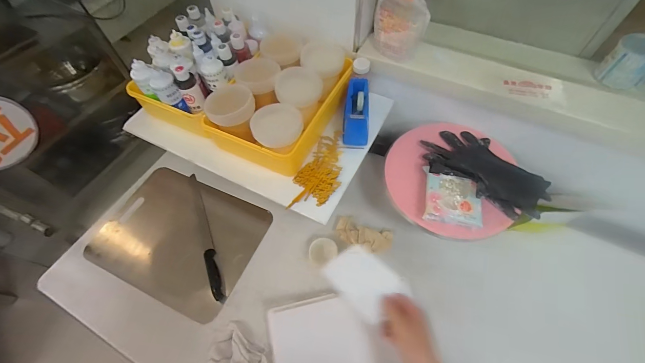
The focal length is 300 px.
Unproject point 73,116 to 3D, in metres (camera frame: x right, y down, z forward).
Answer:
(-1.231, -0.323, 1.457)

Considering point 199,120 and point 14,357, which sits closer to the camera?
point 199,120

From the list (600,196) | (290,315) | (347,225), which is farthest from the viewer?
(600,196)

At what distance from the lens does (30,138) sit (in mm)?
616

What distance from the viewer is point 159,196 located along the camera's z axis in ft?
2.699

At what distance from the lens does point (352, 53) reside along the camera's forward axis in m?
0.702

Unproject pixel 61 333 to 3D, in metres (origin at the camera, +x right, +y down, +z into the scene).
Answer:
(-1.300, 0.754, 1.469)

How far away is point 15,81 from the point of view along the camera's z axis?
1.268m

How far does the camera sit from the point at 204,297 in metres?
0.666

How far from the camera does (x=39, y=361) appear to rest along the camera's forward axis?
1379mm

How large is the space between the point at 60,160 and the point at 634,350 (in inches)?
87.64

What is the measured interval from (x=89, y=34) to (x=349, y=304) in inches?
62.18

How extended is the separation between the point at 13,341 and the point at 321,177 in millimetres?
1770

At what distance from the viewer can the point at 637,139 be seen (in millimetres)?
739

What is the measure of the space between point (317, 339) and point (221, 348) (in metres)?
0.212

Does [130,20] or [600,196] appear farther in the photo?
[130,20]

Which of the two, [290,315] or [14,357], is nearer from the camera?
[290,315]

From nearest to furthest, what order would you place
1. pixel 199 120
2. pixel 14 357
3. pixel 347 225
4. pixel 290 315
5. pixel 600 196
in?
pixel 290 315, pixel 199 120, pixel 347 225, pixel 600 196, pixel 14 357

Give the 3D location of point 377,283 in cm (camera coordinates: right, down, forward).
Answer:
(10.2, 19.1, 55.1)

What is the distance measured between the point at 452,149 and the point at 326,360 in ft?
1.660

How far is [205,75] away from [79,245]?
1.740 feet

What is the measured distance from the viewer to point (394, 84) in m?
0.717

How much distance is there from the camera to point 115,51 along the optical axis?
142.5 cm
